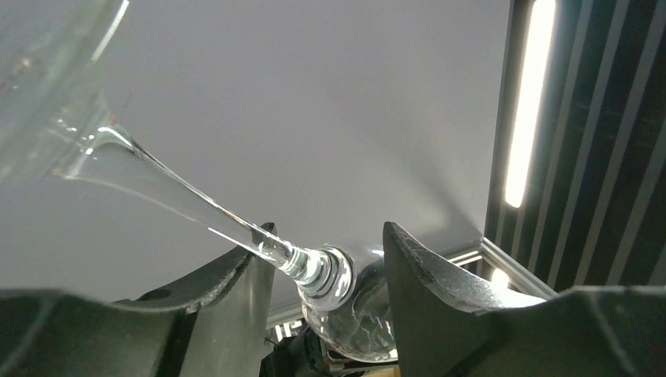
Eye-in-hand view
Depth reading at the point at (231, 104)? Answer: about 504 millimeters
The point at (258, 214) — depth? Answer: about 599 millimeters
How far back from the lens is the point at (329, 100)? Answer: about 553 millimeters
